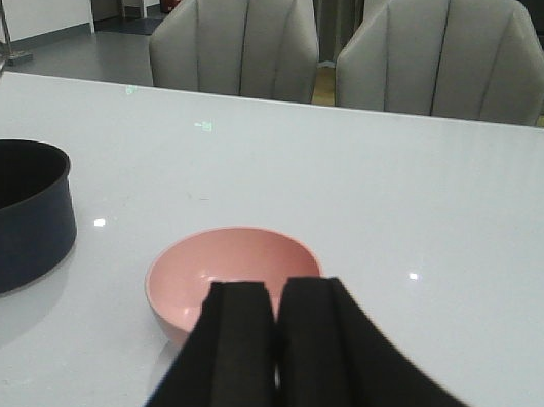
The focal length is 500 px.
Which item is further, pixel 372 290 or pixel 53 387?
pixel 372 290

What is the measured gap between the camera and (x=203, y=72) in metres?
1.434

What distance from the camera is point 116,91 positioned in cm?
98.2

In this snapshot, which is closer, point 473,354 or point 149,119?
point 473,354

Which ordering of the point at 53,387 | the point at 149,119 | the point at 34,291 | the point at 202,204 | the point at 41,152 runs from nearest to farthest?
1. the point at 53,387
2. the point at 34,291
3. the point at 41,152
4. the point at 202,204
5. the point at 149,119

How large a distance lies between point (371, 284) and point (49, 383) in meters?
0.278

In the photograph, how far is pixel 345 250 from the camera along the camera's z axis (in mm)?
521

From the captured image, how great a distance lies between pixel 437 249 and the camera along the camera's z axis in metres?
0.528

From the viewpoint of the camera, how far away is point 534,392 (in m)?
0.374

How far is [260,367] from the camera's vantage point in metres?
0.082

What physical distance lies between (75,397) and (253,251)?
17.3 centimetres

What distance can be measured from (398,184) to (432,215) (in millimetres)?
82

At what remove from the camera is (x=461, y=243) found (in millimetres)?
540

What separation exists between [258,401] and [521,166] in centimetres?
73.1

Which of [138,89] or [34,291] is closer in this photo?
[34,291]

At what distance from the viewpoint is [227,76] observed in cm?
143.9

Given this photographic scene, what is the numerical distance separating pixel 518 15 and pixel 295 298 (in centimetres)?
127.9

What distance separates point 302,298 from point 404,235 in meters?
0.470

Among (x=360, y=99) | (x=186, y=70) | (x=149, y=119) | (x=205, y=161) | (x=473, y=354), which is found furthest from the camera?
(x=186, y=70)

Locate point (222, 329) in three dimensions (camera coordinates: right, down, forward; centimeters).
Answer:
(-0.9, 2.3, 9.3)

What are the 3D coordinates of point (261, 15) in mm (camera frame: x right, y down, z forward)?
(-30, -515, 1366)

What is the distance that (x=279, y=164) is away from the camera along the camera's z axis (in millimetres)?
703

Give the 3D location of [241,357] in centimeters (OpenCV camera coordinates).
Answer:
(-0.5, 2.5, 8.4)
